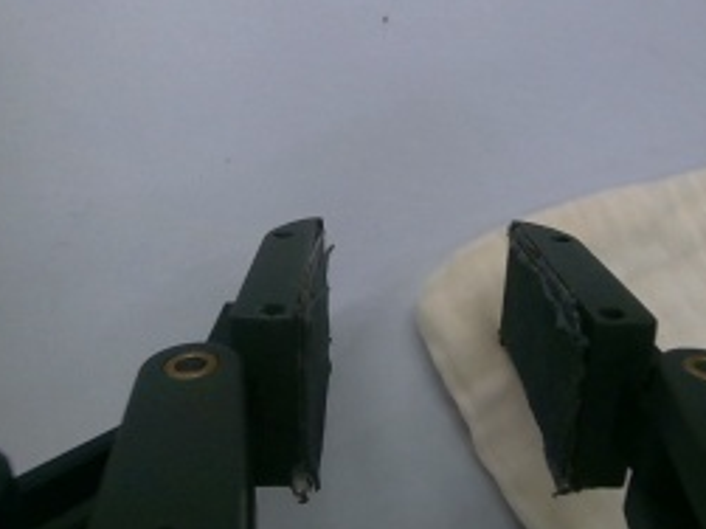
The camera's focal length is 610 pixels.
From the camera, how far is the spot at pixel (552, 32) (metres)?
Maybe 0.163 m.
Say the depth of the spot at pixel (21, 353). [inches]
Somewhere near 4.8 in.
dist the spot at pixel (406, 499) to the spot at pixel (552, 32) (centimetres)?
12.6 cm
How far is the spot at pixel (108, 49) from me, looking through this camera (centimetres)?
Its depth is about 16.6 cm.
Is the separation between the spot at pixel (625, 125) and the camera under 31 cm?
Yes.
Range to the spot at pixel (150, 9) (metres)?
About 0.174 m.
